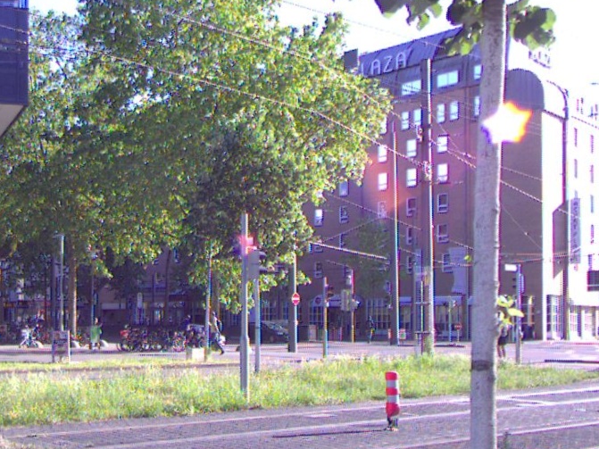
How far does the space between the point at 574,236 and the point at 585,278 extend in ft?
15.0

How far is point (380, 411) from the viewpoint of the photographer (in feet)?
49.1

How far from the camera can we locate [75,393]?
14277 millimetres

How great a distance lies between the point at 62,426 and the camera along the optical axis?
11.8 meters

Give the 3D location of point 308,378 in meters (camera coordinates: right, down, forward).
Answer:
(0.17, 3.36, 20.28)

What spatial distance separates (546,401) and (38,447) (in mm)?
10437

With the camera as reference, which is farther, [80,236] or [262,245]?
[80,236]

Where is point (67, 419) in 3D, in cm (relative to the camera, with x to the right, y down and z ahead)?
(-340, 277, 1257)

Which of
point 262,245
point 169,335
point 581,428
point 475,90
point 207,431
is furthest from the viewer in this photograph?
point 169,335

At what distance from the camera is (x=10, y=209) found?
5056 centimetres

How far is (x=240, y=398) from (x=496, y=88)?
12.5 metres

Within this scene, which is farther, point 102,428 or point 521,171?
point 521,171

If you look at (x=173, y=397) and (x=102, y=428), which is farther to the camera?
(x=173, y=397)

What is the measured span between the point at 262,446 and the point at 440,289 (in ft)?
206

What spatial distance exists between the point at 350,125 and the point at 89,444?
110 feet

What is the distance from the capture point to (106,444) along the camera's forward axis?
10228 millimetres

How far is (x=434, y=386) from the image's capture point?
2021cm

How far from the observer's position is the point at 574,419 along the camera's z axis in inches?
568

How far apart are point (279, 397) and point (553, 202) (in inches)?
2887

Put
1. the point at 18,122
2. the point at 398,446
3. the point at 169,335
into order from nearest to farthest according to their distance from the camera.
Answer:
the point at 398,446
the point at 169,335
the point at 18,122

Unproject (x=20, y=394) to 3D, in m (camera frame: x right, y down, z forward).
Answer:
(-4.62, 2.71, 14.01)

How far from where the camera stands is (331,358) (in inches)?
995

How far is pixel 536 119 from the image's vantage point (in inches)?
3299
